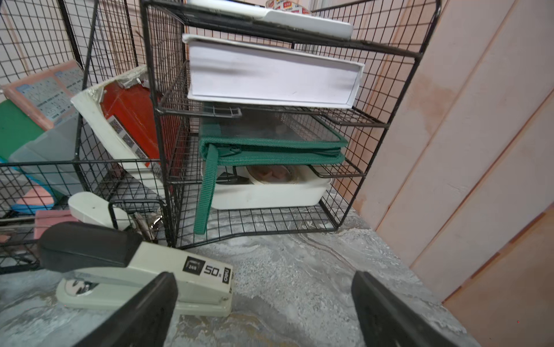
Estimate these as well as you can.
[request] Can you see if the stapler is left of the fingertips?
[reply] Yep.
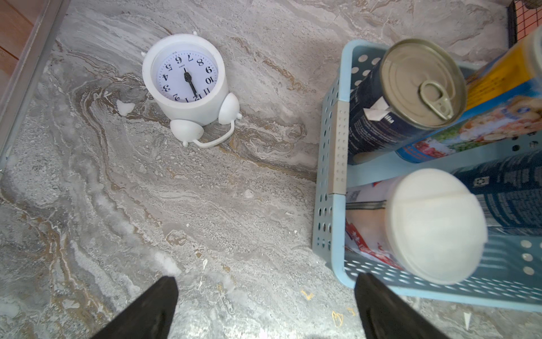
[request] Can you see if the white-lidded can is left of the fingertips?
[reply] Nope.
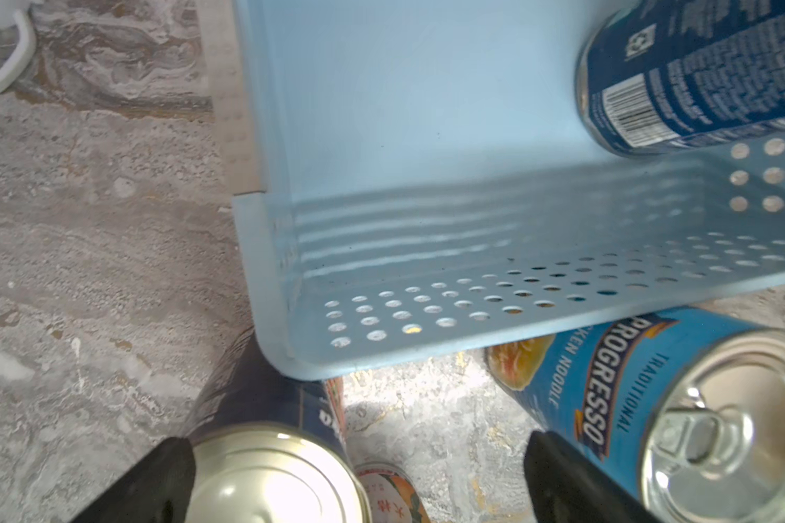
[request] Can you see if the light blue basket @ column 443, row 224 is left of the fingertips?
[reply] Nope.
